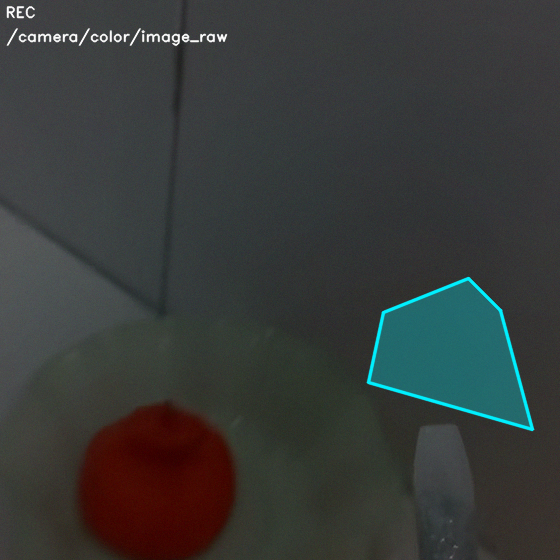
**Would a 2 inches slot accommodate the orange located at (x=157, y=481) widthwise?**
no

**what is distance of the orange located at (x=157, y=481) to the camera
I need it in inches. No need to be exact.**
15 inches

